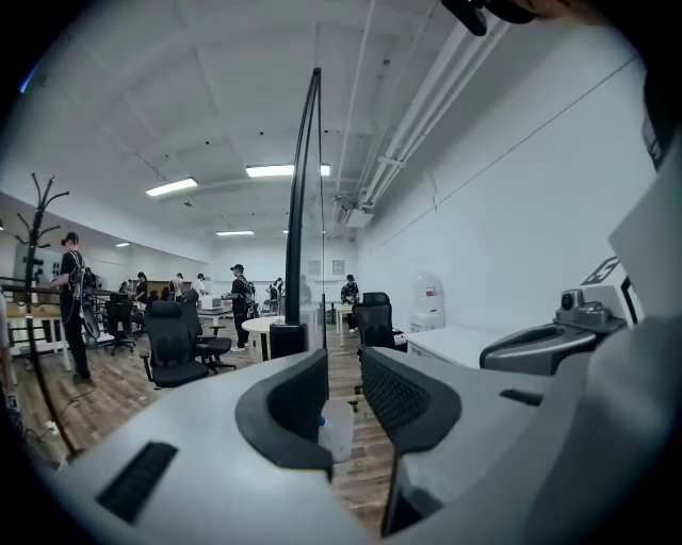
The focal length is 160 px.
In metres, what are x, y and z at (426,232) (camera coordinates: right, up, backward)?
(1.166, 0.531, -2.035)

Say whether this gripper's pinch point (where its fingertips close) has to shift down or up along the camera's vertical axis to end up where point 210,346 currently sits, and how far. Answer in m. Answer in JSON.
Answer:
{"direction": "down", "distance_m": 0.907}

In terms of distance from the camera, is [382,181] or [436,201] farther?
[382,181]

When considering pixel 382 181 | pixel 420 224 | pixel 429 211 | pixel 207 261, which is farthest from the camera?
pixel 207 261

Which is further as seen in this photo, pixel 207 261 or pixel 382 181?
pixel 207 261

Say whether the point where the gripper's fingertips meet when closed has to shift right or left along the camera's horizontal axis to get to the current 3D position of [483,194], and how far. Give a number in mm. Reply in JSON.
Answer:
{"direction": "right", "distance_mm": 1281}

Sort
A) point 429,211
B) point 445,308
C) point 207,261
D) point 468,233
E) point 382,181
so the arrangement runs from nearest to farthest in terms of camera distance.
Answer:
point 468,233
point 445,308
point 429,211
point 382,181
point 207,261

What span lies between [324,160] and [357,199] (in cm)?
112.6

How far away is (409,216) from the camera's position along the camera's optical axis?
96.08 inches

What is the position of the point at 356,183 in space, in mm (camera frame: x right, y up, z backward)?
(323, 1968, -3343)

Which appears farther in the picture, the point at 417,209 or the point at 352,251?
the point at 352,251

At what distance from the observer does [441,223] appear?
1725 mm

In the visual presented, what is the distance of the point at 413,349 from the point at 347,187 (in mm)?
3472

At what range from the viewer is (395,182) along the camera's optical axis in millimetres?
2820

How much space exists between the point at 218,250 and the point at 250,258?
1.422 metres

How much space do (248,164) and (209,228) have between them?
3547 millimetres

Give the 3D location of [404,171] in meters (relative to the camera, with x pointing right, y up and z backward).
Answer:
(1.098, 1.753, -2.471)

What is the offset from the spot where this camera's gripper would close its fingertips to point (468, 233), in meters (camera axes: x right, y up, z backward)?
(1.251, 0.427, -1.233)

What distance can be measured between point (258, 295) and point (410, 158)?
561.7 cm

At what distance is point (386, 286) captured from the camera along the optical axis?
342.5cm

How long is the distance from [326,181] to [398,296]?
2.859 meters

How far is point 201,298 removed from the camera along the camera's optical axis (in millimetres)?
2703

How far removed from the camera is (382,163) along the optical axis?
189.1 centimetres

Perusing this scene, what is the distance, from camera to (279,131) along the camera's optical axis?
2.087m

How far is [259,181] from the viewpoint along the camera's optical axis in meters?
3.086

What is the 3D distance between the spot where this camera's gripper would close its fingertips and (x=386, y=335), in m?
1.900

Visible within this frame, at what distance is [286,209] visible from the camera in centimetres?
432.6
